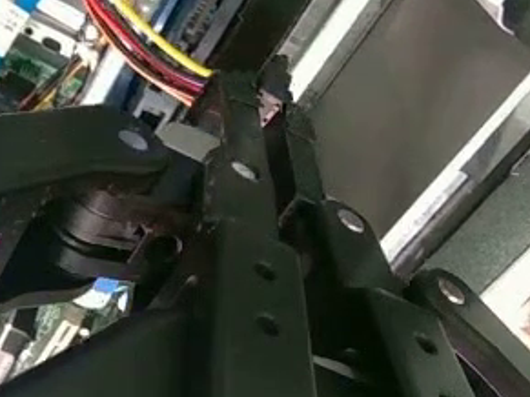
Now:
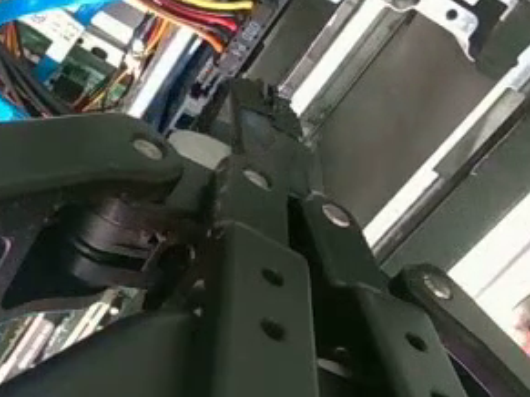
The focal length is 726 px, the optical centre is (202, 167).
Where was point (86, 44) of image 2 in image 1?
[35, 35]
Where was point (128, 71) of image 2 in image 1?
[83, 64]
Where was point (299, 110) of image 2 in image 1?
[297, 97]
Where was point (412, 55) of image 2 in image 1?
[410, 32]
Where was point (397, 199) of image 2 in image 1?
[417, 207]
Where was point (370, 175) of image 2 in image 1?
[370, 173]
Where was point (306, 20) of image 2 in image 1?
out of view
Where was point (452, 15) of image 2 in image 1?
out of view
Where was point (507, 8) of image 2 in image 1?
out of view
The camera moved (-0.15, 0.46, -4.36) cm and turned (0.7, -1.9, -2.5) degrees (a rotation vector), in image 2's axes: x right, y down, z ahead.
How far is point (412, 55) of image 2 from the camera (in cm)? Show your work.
In image 1: (410, 32)
Lens distortion: small
Without the rotation = (410, 32) rotated by (-0.7, 1.9, 2.5) degrees = (441, 50)
Disparity in x = 441 - 412 = 29 px
Pixels from centre = 441 - 202 = 239 px
Depth = (focal length · move right - pixels from centre · move ahead) / disparity = (726 · (-0.15) - 239 · (-4.36)) / 29 = (-108.9 - (-1042.04)) / 29 = 933.14 / 29 = 32.2 cm
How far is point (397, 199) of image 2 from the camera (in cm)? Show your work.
In image 1: (417, 207)
Lens distortion: small
Without the rotation = (417, 207) rotated by (-0.7, 1.9, 2.5) degrees = (441, 226)
Disparity in x = 441 - 397 = 44 px
Pixels from centre = 441 - 202 = 239 px
Depth = (focal length · move right - pixels from centre · move ahead) / disparity = (726 · (-0.15) - 239 · (-4.36)) / 44 = (-108.9 - (-1042.04)) / 44 = 933.14 / 44 = 21.2 cm
